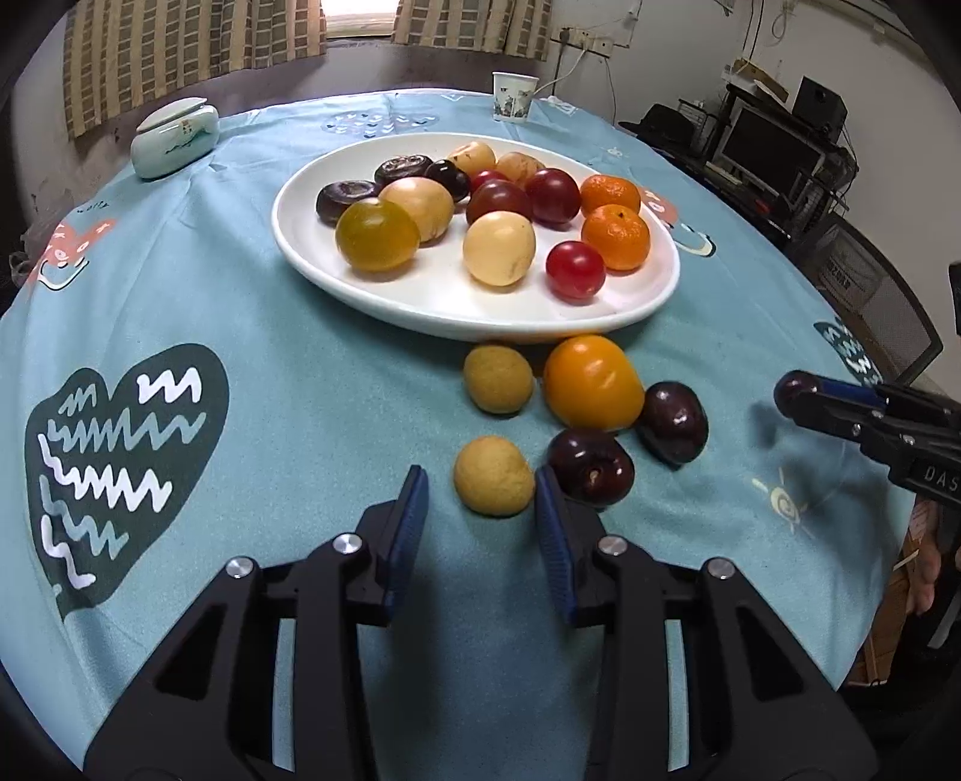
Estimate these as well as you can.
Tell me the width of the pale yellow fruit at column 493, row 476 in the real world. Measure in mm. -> I'd put it at 26mm.
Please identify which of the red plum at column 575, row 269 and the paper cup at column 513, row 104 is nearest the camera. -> The red plum is closest.
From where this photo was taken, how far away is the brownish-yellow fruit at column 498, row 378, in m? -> Looks like 0.134m.
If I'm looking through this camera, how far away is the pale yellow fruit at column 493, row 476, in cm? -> Its depth is about 11.0cm.
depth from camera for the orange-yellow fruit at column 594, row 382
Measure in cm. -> About 12.8cm.
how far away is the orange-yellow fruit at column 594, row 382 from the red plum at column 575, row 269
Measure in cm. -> Close to 7.2cm.
